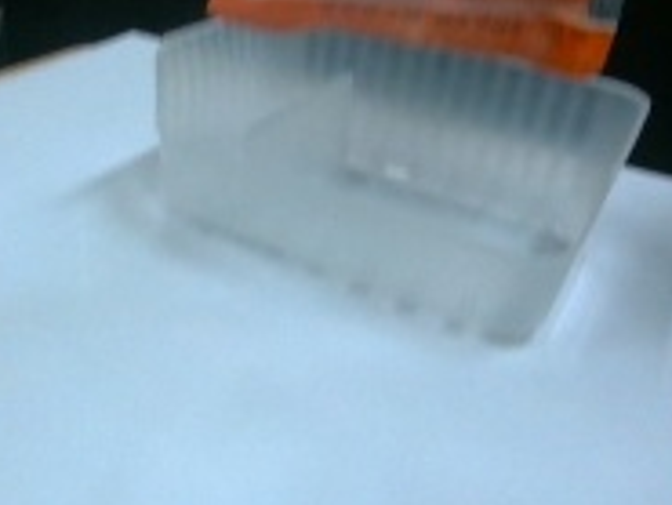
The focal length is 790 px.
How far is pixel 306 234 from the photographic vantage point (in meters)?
0.398

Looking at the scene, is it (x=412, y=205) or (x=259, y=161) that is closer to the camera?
(x=259, y=161)

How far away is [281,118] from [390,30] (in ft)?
0.243

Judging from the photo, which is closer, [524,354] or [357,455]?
[357,455]

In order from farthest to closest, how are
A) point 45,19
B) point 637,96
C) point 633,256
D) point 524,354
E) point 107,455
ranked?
1. point 45,19
2. point 633,256
3. point 637,96
4. point 524,354
5. point 107,455

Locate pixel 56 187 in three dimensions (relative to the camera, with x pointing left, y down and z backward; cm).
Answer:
(16.3, -3.8, -44.6)

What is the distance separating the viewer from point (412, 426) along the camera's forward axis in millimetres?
320

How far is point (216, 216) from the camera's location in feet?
1.382

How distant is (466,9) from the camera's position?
1.304 feet

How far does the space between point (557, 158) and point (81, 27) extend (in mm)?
1232

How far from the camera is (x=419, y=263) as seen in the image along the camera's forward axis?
1.228 feet

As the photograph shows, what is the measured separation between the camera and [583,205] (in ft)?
1.454

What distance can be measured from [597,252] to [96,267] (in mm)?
279

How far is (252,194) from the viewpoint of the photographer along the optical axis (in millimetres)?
402

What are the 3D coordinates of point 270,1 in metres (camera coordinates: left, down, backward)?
(0.036, -0.135, -0.418)

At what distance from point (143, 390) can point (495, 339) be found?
166 mm

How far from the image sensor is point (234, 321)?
0.361m

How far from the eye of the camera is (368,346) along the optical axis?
1.182 ft

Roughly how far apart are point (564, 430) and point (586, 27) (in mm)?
189

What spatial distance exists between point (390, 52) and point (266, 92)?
0.082m

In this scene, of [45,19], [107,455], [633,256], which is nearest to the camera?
[107,455]

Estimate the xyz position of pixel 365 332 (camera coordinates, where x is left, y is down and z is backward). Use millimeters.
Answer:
(-12, 37, -368)

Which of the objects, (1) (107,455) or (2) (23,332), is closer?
(1) (107,455)
